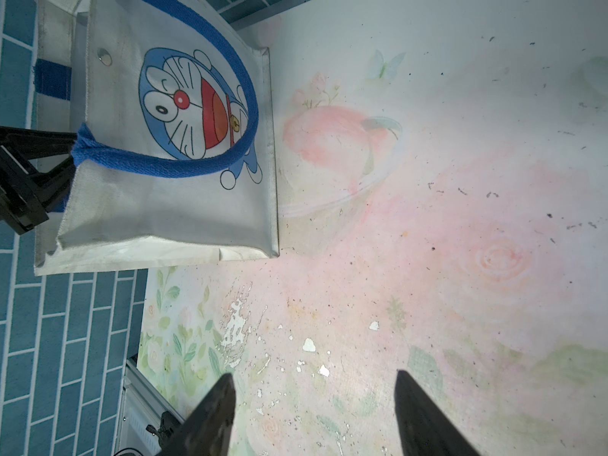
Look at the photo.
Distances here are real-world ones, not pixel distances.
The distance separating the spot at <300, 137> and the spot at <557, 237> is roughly 30 centimeters.
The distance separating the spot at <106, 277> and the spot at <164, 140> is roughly 48 centimeters.
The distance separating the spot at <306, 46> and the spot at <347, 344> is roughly 39 centimeters.
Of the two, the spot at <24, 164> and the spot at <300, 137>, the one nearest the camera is the spot at <24, 164>.
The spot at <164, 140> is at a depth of 26 centimeters.
